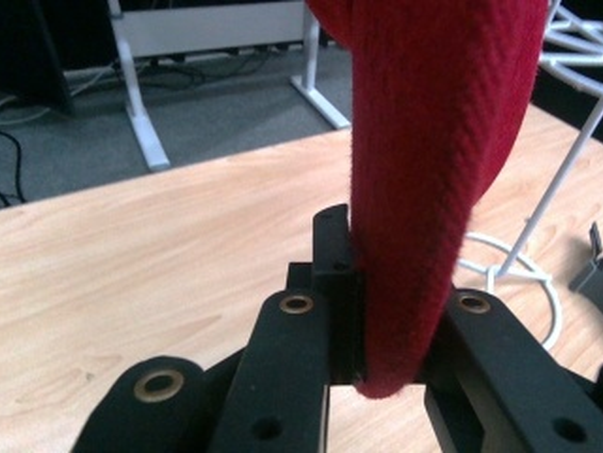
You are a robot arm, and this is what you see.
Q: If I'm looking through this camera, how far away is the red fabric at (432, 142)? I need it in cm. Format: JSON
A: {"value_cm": 5.5}
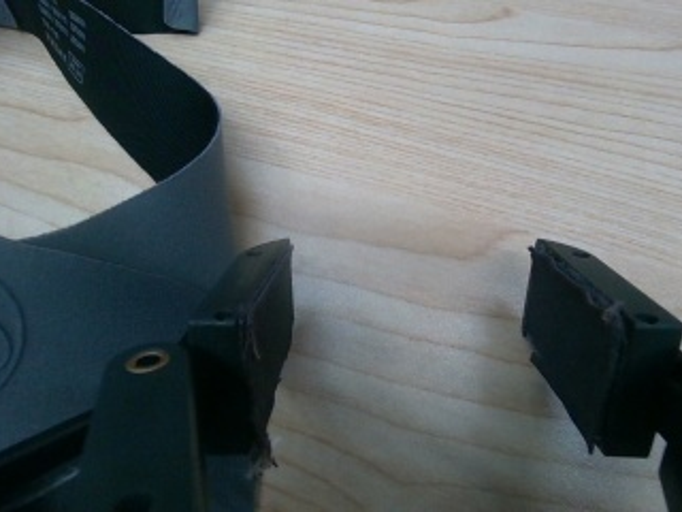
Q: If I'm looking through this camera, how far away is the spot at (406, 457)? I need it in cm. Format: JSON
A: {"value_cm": 9.5}
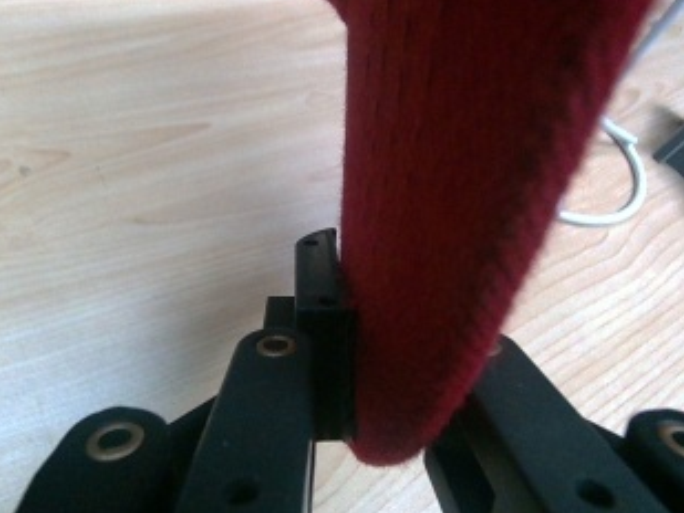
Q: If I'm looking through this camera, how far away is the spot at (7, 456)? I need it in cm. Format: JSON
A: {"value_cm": 14.7}
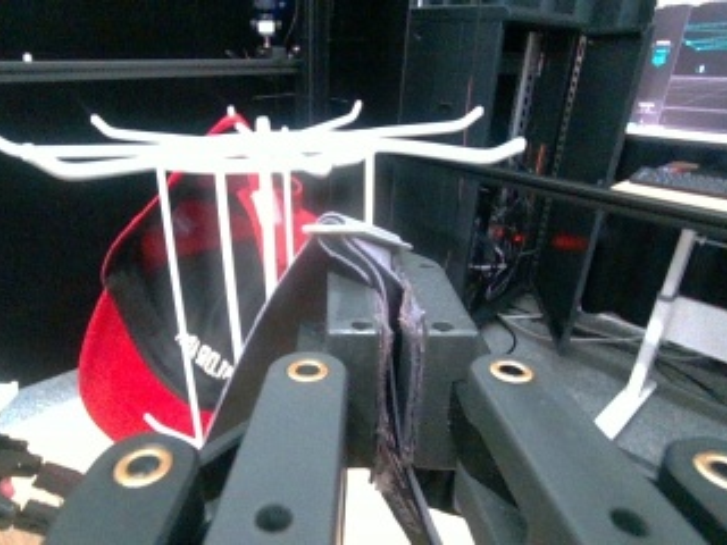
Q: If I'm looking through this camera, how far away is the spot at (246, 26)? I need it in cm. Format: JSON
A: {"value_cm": 135.2}
